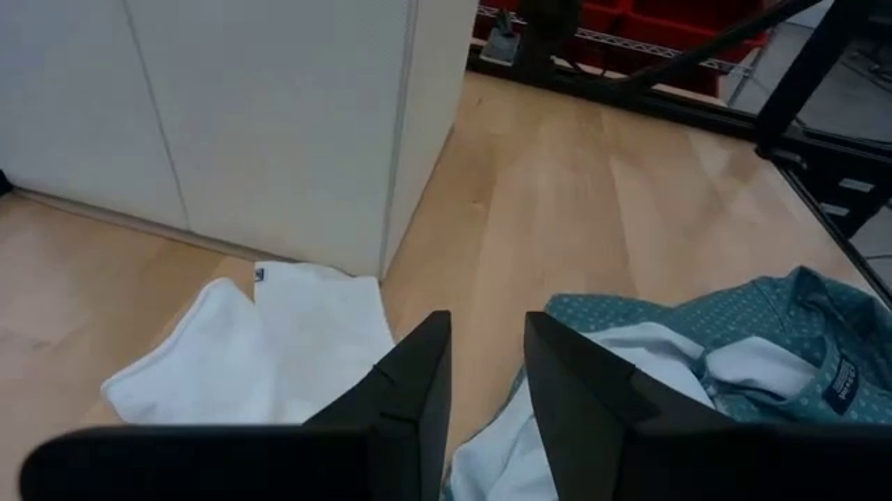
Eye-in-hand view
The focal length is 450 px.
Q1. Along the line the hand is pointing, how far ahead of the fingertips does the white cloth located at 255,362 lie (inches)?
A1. It's 3.6 inches.

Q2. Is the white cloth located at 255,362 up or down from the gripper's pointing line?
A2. Shift down.

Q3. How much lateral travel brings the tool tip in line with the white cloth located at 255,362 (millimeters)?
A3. Probably 105 millimeters left.

